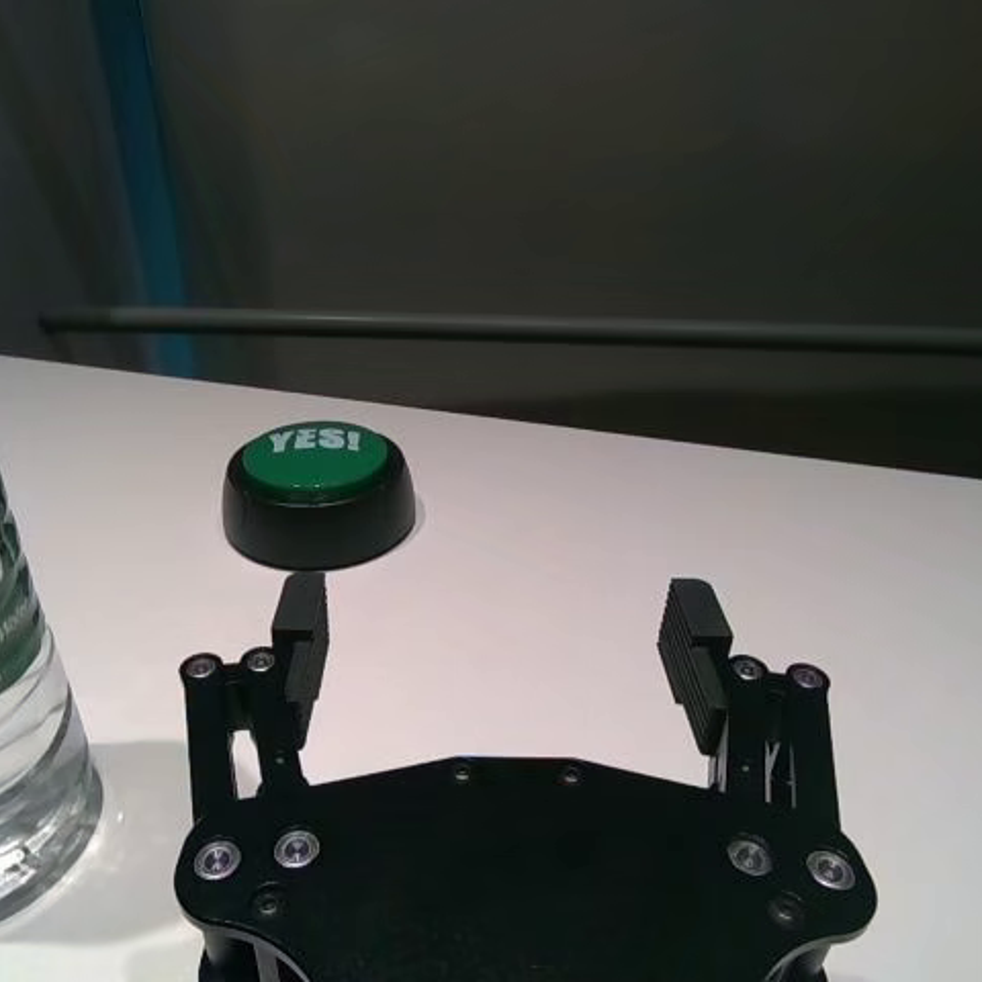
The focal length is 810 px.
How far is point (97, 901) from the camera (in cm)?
21.9
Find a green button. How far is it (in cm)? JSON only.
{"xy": [320, 494], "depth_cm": 33.3}
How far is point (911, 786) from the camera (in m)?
0.252
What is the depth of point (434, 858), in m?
0.105
